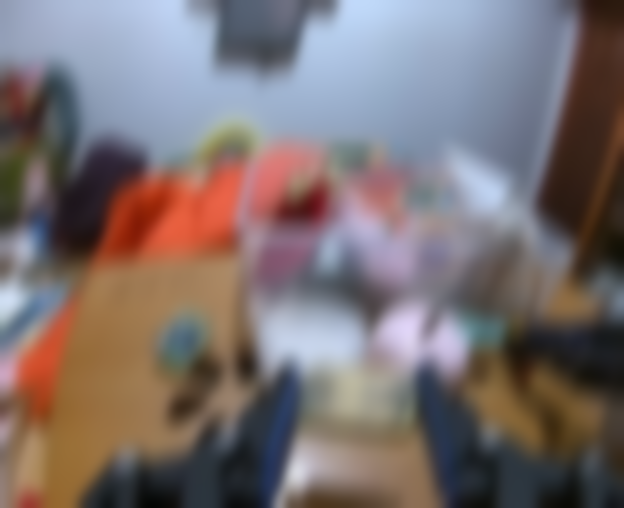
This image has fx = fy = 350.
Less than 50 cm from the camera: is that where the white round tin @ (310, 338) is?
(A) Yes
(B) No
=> A
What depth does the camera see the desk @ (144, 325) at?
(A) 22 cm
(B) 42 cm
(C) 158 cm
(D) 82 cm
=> A
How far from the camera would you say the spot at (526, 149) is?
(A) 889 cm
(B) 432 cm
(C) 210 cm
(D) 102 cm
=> C
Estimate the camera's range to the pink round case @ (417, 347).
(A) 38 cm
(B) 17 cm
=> B
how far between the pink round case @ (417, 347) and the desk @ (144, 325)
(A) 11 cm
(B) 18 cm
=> B
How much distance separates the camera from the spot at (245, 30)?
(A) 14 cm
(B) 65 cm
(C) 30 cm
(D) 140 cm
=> D
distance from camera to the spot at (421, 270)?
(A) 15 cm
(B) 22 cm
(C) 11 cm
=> B
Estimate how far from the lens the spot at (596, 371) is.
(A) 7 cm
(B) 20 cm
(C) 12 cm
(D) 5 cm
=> C
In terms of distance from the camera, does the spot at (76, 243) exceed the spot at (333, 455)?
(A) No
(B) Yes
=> B
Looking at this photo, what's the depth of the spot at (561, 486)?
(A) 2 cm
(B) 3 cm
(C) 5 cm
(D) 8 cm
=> C
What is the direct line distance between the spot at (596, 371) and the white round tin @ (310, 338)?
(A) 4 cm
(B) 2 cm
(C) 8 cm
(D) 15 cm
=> D
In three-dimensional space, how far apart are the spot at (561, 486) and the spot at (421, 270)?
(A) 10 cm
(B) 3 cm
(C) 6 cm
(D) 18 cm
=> D
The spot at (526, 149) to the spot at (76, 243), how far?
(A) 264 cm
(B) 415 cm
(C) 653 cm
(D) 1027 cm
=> A
